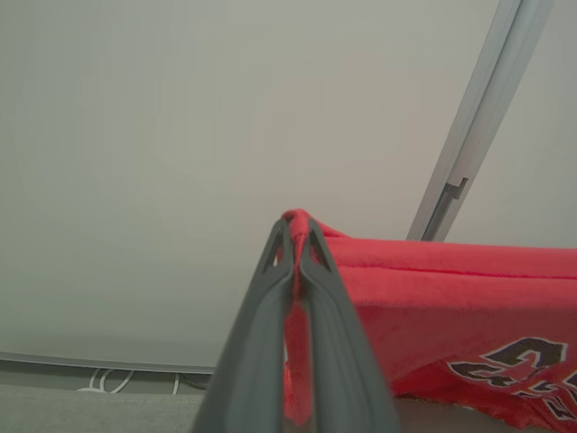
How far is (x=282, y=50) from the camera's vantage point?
13.28 inches

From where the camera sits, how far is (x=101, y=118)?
0.369m

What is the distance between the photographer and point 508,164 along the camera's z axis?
397mm

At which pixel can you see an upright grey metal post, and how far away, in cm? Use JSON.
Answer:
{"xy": [478, 121], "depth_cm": 37.2}

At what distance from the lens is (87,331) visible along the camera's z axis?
20.23 inches

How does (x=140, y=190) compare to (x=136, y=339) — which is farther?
(x=136, y=339)

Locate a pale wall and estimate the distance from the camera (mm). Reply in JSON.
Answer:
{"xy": [160, 151], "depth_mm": 386}

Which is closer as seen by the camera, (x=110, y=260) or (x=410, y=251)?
(x=410, y=251)

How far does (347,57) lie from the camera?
341 mm

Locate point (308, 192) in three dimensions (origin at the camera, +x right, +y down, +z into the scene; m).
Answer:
(0.027, -0.034, 0.409)

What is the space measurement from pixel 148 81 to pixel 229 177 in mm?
148

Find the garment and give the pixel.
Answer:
(490,301)

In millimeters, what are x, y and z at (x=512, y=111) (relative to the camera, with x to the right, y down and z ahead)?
(299, -140, 368)

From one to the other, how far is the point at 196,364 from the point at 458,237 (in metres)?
0.507

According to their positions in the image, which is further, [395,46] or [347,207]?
[347,207]

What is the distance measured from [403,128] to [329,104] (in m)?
0.103

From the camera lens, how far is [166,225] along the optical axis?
1.413 feet

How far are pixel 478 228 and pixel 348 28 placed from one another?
344 mm

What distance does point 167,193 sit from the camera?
0.410m

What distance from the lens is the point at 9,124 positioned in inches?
14.64
